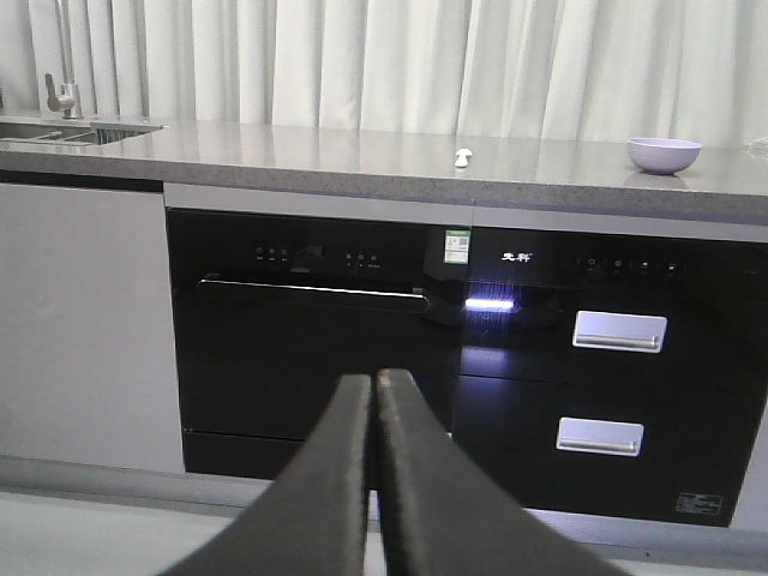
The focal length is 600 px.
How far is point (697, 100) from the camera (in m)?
1.57
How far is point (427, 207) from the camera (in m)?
1.09
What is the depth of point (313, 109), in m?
1.69
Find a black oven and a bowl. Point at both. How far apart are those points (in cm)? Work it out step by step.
Black oven: at (292, 303), depth ≈ 117.2 cm
Bowl: at (654, 155), depth ≈ 112.2 cm
Difference in the image plane ≈ 73.6 cm
Depth difference = 117.2 - 112.2 = 5.0 cm
Straight-line distance = sqrt(difference in the image plane^2 + depth difference^2) = sqrt(73.6^2 + 5.0^2) = 73.8 cm
